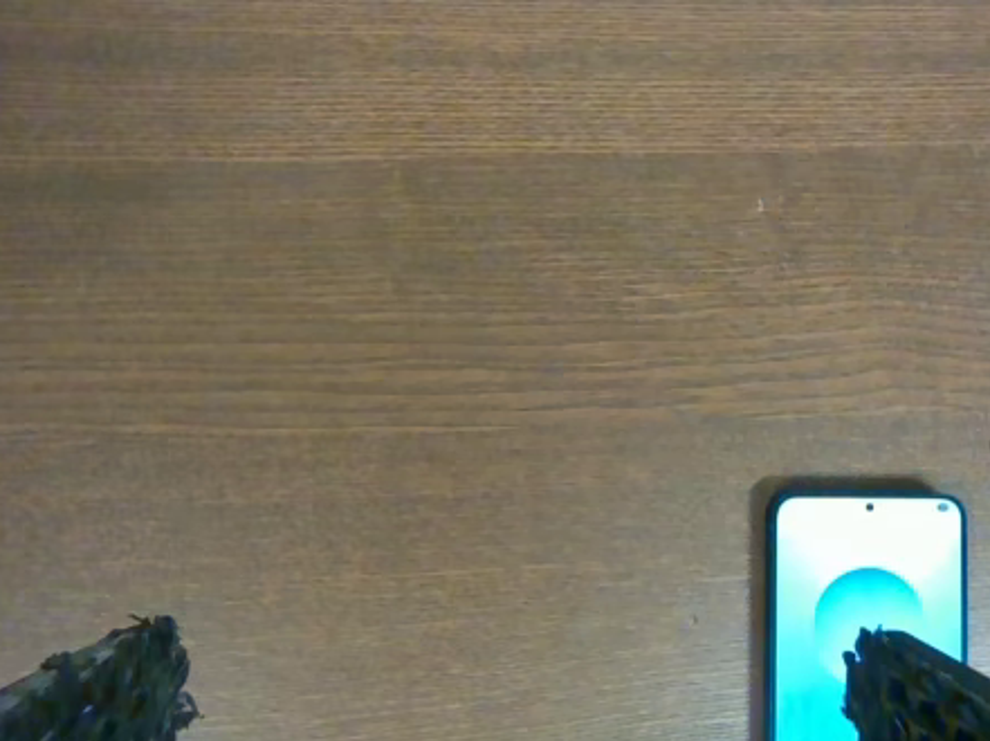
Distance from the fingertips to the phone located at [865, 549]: 22.4 cm.
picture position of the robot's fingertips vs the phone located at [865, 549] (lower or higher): Lower.
